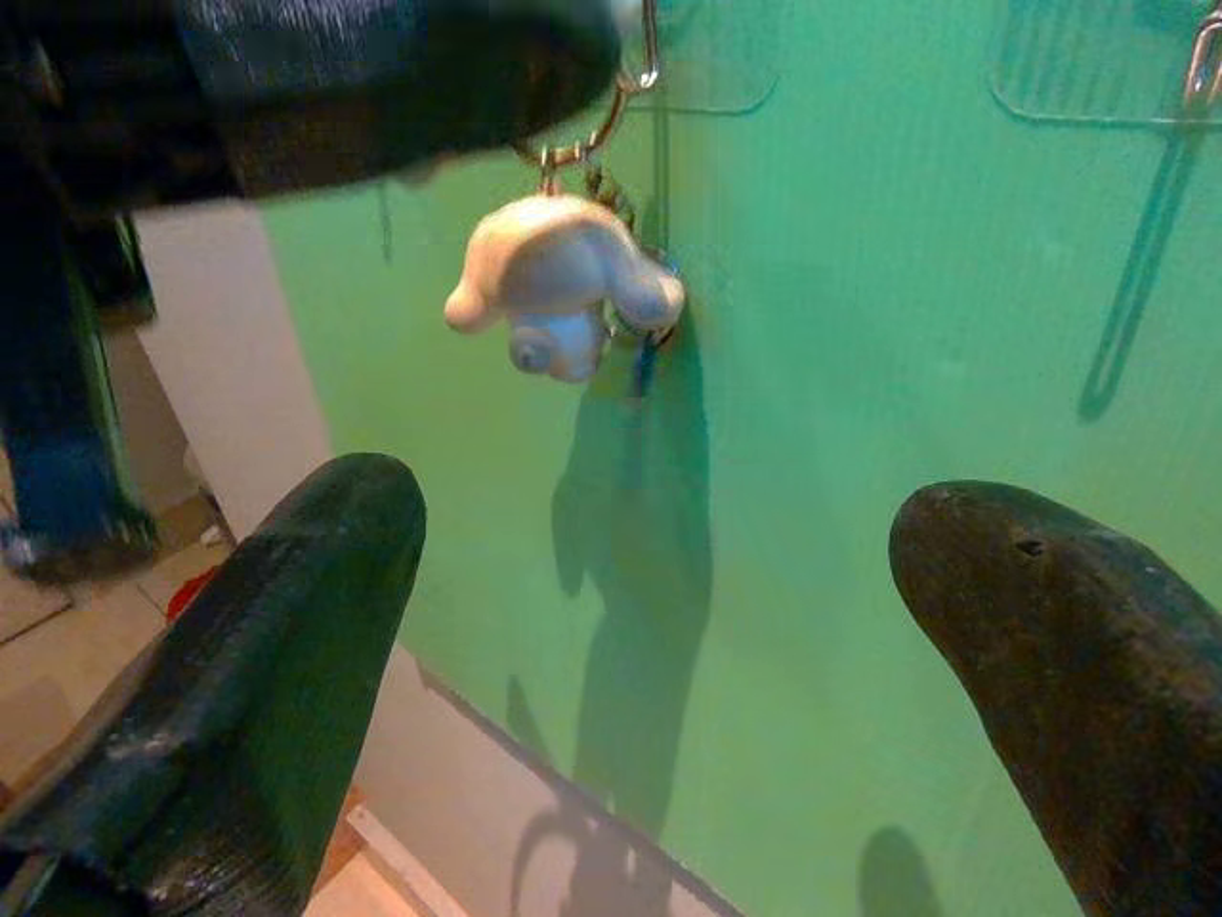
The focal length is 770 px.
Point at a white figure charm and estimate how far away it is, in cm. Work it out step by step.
Position in the image: (554, 256)
Edge pixels: (520, 367), (614, 214)
Size in the image = √((614 − 520)² + (367 − 214)²) = 180 px
True size ≈ 3.5 cm
Distance from the camera = focal length × true size ÷ size in the image = 770 × 3.5 ÷ 180 = 15.0 cm
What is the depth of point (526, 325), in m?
0.149
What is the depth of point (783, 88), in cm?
13.6
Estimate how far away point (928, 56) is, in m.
0.118
